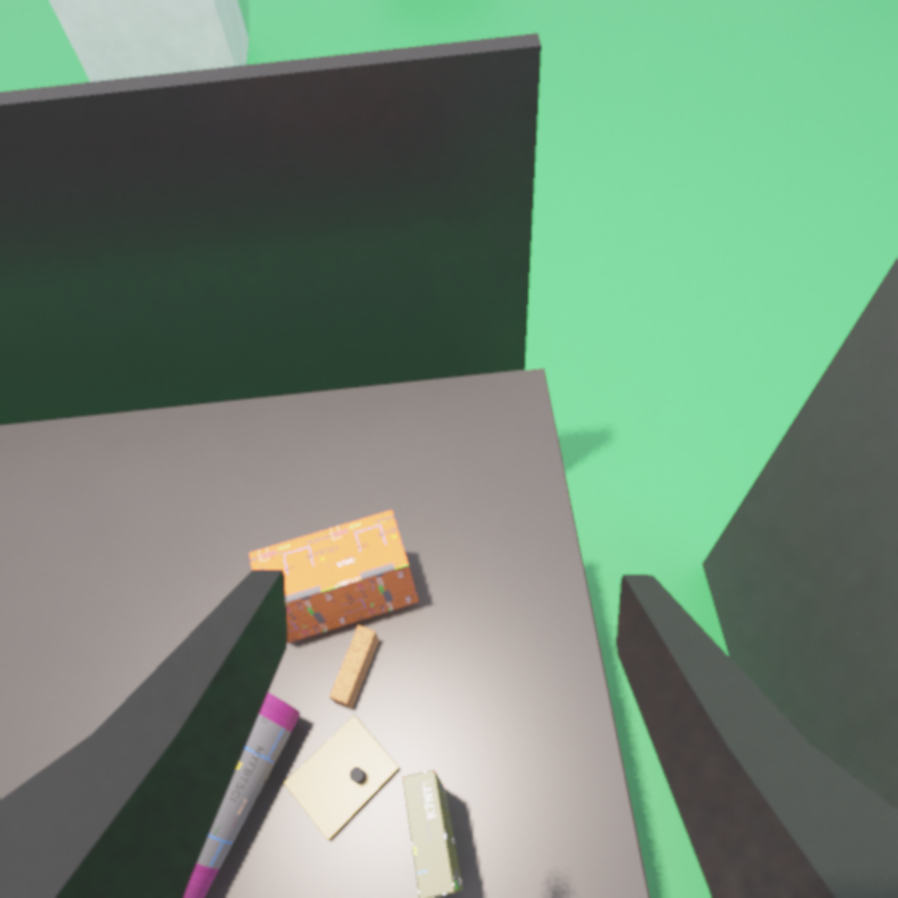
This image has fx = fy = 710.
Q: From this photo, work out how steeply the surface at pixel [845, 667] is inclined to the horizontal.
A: approximately 90 deg
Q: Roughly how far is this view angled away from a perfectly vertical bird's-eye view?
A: approximately 32 deg
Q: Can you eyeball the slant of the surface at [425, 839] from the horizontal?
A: approximately 0 deg
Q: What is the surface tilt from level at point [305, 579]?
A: approximately 0 deg
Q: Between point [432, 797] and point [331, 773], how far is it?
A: approximately 12.2cm
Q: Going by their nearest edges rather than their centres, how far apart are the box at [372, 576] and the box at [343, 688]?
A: approximately 1.2cm
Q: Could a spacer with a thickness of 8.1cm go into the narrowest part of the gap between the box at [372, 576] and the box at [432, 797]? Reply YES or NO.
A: YES
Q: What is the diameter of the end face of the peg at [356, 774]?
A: approximately 1.0cm
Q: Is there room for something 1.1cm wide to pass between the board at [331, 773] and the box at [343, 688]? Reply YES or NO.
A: NO
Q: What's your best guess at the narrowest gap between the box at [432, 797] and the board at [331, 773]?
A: approximately 2.1cm
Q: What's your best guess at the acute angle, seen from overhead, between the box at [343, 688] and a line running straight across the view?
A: approximately 71 deg
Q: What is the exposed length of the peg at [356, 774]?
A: approximately 1.3cm
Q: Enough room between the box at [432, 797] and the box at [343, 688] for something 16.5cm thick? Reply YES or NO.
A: NO
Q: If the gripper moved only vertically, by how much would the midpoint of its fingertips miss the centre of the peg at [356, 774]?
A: approximately 9.1cm
